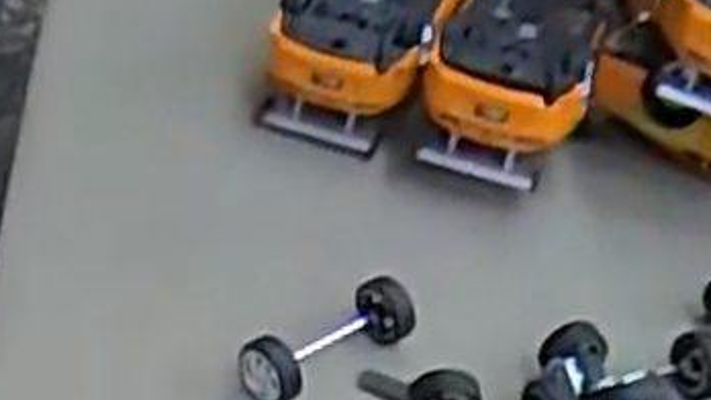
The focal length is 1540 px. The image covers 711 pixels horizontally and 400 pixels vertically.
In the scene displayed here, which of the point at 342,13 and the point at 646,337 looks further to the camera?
the point at 342,13

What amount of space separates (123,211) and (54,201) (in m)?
0.023

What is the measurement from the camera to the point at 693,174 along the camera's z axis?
1.724 ft

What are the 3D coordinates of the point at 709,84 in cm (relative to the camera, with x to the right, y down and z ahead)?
(11.5, -3.8, 50.5)

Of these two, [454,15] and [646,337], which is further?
[454,15]

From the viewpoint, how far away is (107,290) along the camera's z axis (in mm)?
475

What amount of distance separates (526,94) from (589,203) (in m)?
0.044

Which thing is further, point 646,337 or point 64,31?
point 64,31

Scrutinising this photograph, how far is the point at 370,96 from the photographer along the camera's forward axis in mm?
513

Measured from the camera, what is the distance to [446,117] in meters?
0.499

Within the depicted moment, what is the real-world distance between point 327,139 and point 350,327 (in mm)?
93

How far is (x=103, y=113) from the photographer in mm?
535

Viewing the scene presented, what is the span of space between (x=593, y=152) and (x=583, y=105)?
0.023 meters

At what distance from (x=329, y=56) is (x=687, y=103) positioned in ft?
0.385

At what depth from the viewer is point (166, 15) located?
0.583m

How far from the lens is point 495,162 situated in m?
0.507

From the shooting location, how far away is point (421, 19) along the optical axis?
53.1 centimetres

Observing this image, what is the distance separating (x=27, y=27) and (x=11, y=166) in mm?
70

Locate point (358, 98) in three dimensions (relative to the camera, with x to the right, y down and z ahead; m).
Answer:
(0.001, -0.034, 0.513)

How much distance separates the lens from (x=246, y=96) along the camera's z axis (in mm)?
529

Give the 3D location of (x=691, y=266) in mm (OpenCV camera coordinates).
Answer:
(108, 21, 501)
